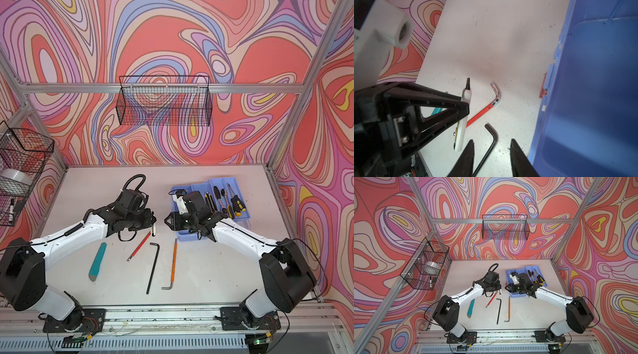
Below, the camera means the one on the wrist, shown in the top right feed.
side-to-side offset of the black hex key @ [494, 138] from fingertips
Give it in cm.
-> Right: 1.2cm
